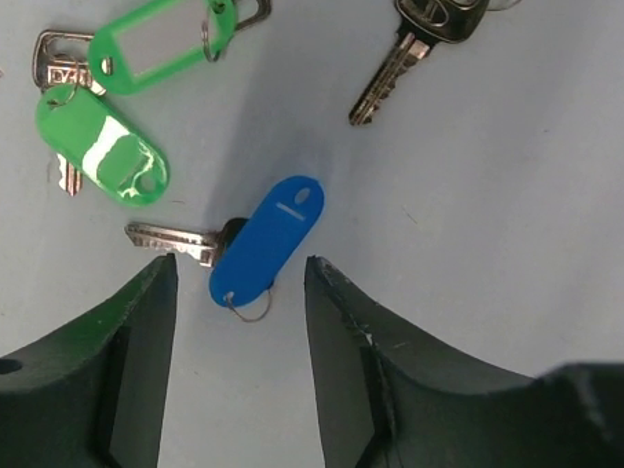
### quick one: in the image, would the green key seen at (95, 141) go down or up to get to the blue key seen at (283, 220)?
Down.

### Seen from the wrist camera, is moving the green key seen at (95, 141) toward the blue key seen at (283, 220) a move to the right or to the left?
Right.

